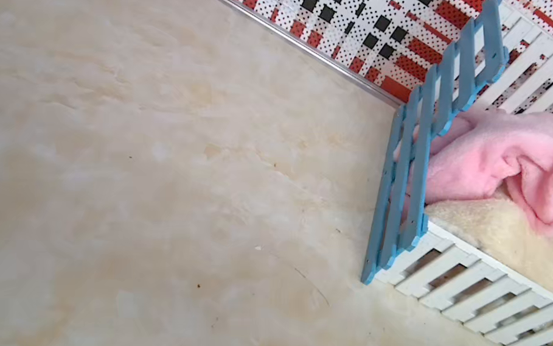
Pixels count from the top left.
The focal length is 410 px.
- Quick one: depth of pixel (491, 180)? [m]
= 0.419
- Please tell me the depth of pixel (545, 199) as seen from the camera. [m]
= 0.410
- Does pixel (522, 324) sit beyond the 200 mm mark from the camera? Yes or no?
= yes
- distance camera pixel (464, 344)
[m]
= 0.434
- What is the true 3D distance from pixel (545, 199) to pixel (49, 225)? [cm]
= 47.3
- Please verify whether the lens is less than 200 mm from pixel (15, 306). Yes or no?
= no
